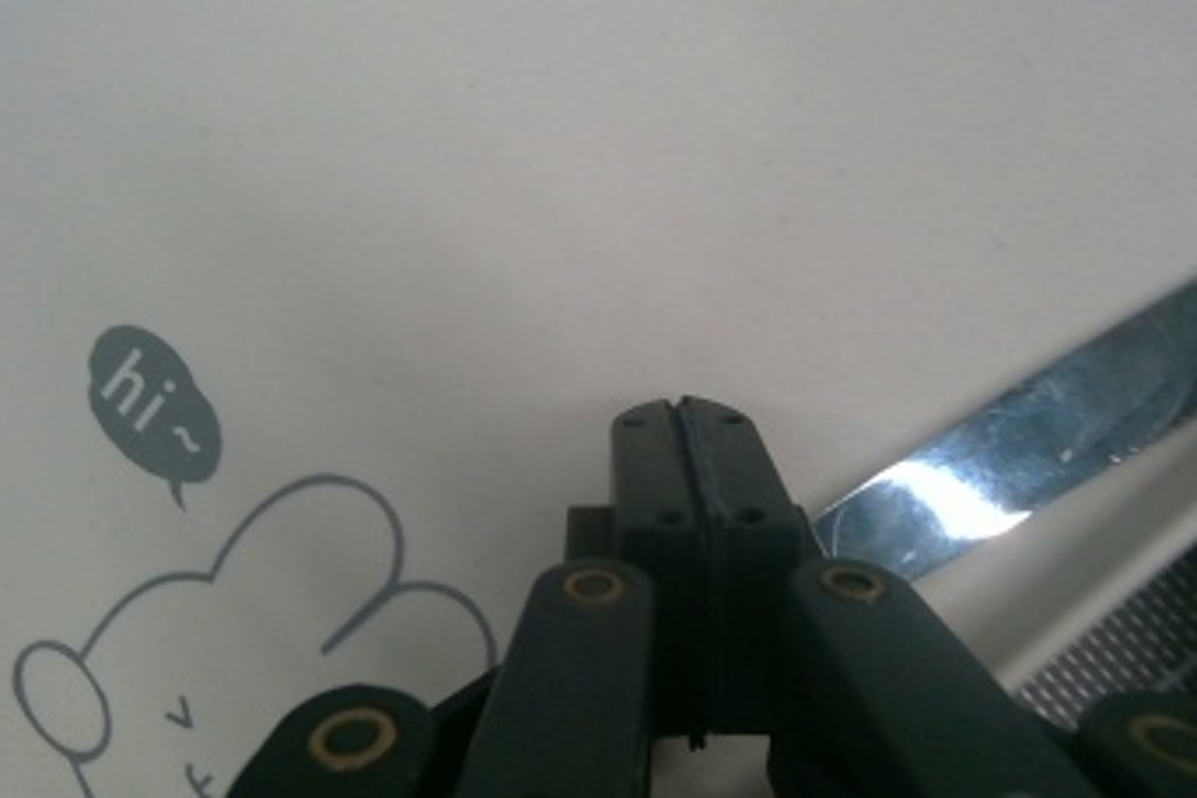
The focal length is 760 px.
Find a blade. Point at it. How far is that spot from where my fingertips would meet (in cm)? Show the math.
Where the fingertips would meet: pixel (664, 463), depth ≈ 11.2 cm
Blade: pixel (1149, 376), depth ≈ 10.3 cm
Forward = object depth - fingertip depth = 10.3 - 11.2 = -0.9 cm
Right of the fingertips ≈ 6.6 cm
Down from the fingertips ≈ -1.2 cm
Total distance = √(forward² + right² + down²) = √((-0.9)² + 6.6² + (-1.2)²) = 6.8 cm
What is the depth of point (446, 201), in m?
0.123
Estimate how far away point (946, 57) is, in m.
0.112
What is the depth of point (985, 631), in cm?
9.8
